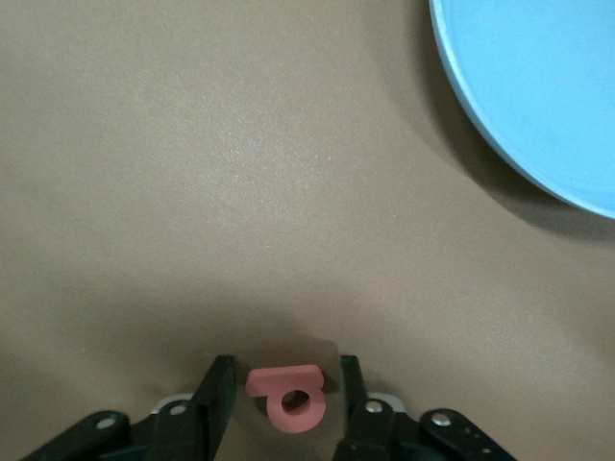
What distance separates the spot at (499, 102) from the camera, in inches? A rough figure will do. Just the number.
7
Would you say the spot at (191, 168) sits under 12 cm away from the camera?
No.
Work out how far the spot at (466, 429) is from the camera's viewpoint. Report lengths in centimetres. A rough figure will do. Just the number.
10
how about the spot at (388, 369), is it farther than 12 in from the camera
No.
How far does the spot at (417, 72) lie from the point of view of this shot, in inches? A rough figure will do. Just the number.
7
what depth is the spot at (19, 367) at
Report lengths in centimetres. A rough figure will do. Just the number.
15
